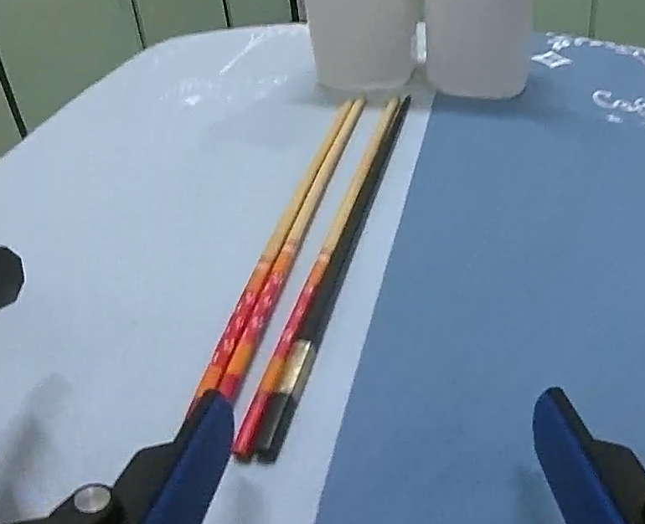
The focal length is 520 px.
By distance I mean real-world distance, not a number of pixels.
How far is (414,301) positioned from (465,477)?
7.0 centimetres

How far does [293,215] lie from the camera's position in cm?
22.5

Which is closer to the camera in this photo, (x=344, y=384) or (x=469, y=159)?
(x=344, y=384)

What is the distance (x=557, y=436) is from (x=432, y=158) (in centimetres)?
18.0

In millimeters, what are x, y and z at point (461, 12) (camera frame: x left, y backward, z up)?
(-78, -271, 149)

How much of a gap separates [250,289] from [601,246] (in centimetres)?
14.1

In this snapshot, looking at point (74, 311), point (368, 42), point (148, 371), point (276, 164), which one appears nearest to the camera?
point (148, 371)

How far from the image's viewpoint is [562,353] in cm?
15.3

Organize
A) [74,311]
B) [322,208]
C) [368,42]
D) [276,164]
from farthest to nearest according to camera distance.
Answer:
[368,42] > [276,164] > [322,208] > [74,311]

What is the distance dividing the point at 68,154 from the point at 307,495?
0.981ft

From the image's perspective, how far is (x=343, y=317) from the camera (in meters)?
0.180

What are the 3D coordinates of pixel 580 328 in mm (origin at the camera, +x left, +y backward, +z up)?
(-88, -160, -23)

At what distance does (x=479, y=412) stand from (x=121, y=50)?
1671 millimetres

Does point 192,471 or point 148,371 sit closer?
point 192,471

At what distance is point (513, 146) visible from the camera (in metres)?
0.253

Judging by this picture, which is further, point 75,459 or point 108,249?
point 108,249

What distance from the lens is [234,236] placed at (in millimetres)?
225

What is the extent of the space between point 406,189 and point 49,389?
6.95 inches

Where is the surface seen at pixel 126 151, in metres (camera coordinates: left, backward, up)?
(0.128, -0.311, 0.071)

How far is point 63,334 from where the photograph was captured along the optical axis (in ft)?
0.636

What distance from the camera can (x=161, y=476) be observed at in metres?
0.084

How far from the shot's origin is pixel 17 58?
1.208 metres

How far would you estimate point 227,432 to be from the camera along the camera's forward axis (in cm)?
11.5
